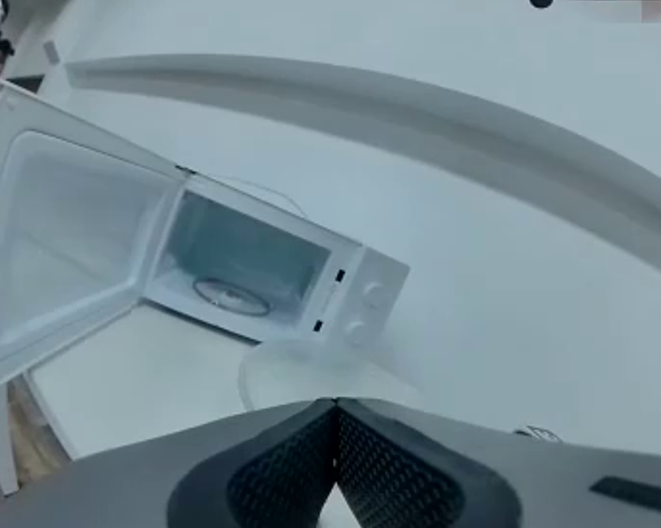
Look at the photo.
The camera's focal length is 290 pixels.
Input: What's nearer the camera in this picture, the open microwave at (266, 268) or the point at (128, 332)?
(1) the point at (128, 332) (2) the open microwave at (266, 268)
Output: (1)
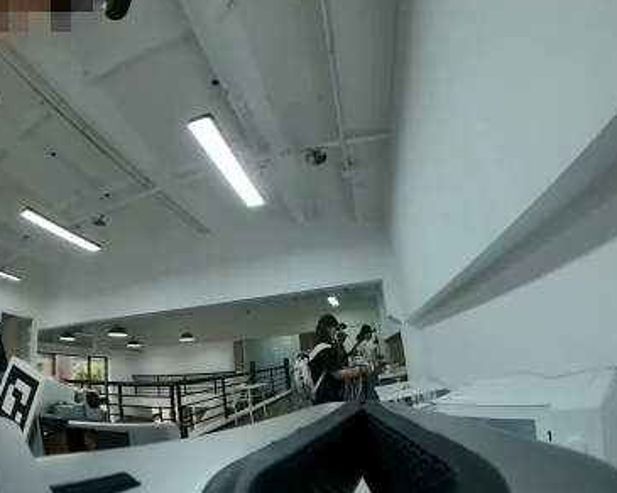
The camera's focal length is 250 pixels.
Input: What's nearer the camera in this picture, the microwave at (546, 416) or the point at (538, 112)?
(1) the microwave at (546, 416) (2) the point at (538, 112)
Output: (1)
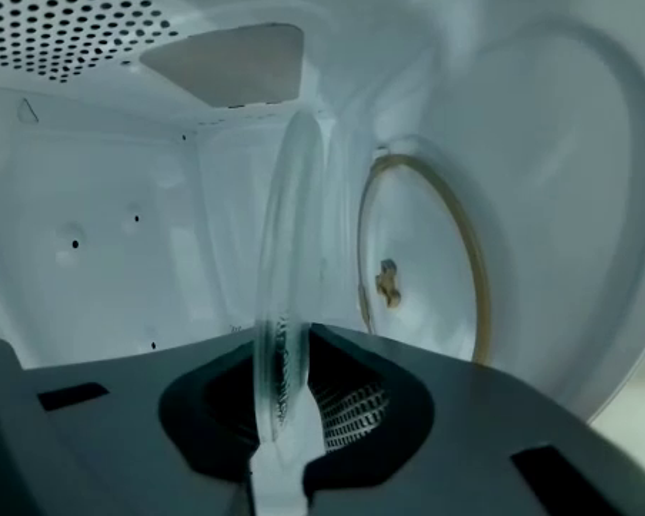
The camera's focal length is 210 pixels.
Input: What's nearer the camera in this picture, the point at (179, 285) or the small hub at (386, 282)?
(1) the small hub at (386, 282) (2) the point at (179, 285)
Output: (1)
